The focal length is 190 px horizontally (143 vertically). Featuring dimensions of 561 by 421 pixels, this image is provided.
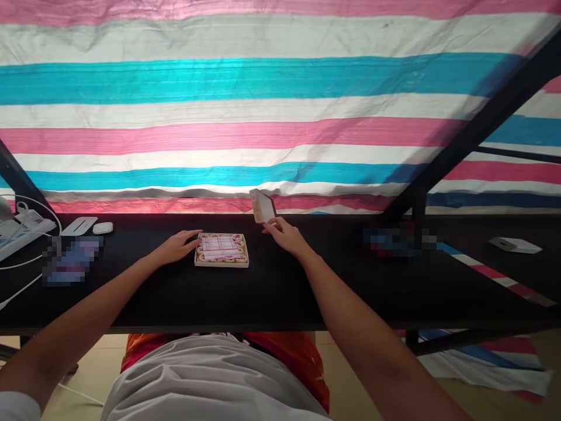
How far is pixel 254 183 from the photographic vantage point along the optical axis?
0.544 metres

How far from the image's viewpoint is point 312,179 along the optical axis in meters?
0.590

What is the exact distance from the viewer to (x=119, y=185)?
0.406 m

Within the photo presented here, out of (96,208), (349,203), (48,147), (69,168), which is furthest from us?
(349,203)

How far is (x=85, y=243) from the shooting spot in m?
0.318

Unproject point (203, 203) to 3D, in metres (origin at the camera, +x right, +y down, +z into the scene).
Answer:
(-0.228, -0.028, 0.544)

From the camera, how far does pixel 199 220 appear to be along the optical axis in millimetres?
636

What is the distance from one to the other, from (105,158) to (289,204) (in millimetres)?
547

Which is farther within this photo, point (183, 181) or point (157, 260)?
point (183, 181)

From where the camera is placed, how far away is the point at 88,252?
0.307 meters

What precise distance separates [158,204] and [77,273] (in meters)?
0.310

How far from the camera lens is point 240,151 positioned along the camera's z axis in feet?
1.496

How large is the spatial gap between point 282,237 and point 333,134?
13.59 inches

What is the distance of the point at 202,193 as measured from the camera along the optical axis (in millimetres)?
512

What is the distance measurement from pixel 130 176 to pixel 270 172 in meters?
0.382

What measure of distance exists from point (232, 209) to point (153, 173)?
0.924 ft

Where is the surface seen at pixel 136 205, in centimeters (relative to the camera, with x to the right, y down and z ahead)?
(-43.8, -2.5, 47.7)

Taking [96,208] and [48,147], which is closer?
[48,147]

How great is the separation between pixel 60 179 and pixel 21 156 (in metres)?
0.098

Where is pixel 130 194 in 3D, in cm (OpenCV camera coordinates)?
(-41.8, -6.3, 42.9)

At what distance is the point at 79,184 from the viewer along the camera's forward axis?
14.09 inches

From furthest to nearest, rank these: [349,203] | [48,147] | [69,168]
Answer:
[349,203]
[69,168]
[48,147]

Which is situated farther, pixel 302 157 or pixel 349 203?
pixel 349 203
